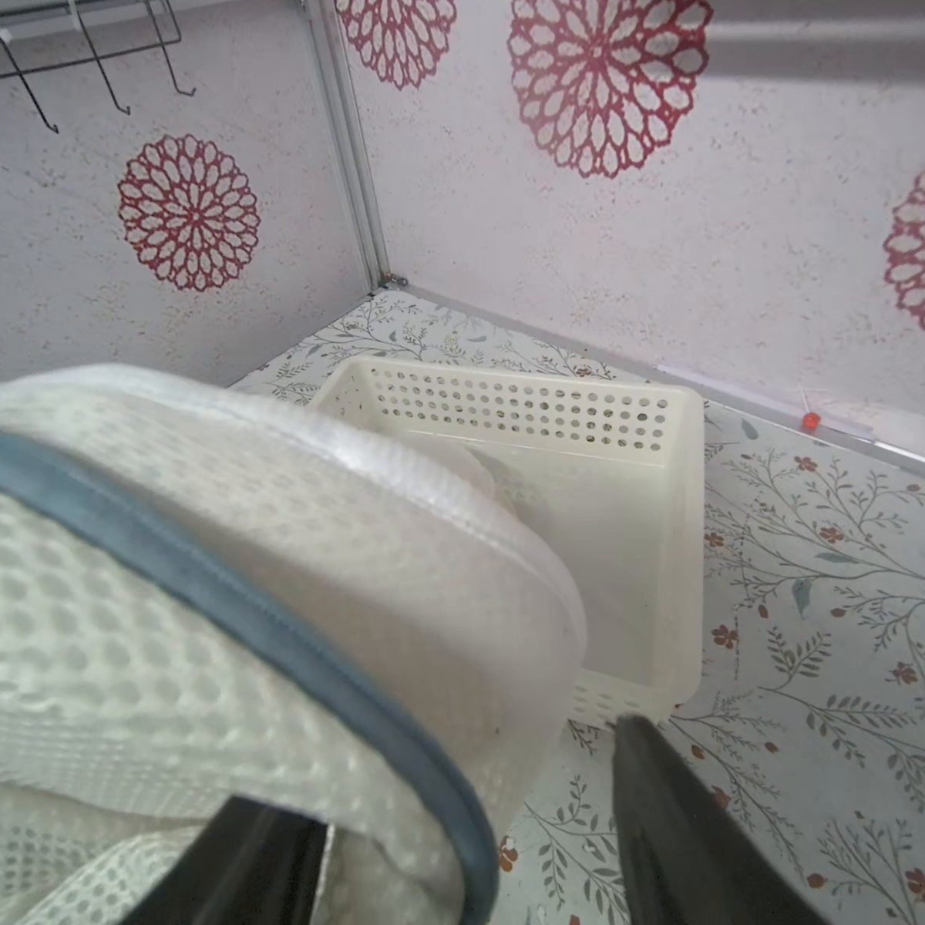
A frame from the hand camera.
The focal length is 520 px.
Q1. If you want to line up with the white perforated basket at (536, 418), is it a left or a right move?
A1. right

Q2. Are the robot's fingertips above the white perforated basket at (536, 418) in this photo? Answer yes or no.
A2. no

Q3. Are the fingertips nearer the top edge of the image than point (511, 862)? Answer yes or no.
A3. yes

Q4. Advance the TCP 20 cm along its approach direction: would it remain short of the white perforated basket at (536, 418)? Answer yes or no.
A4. yes

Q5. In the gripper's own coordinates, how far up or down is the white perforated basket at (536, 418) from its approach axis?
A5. down 10.7 cm

